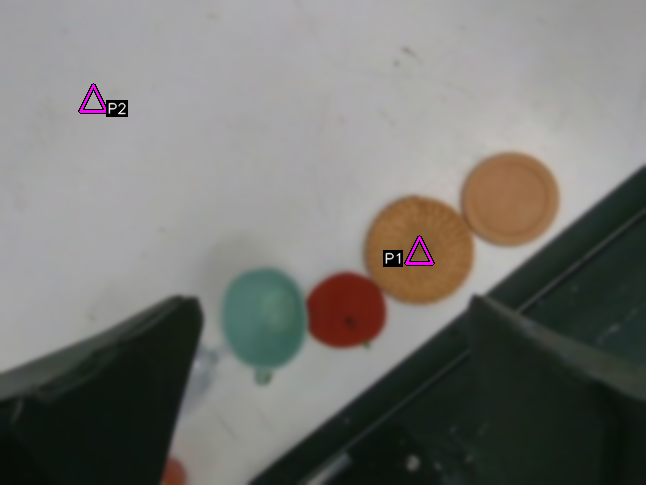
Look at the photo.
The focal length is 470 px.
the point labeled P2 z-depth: 53.5 centimeters
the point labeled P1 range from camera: 46.4 centimeters
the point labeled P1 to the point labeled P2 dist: 40.3 centimeters
